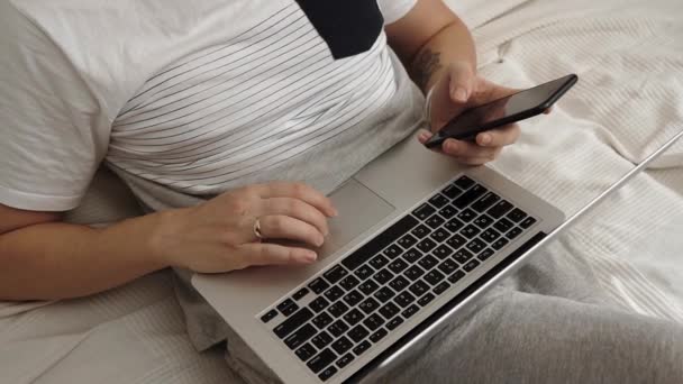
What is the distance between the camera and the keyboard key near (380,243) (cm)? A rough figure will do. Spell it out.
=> One hundred centimetres.
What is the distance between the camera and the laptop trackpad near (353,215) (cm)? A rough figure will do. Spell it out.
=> One hundred four centimetres.
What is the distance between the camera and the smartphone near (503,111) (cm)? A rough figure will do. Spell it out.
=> One hundred one centimetres.
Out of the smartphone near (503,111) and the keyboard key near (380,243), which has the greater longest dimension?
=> The smartphone.
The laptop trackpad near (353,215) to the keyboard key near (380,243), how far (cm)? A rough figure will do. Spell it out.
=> Five centimetres.
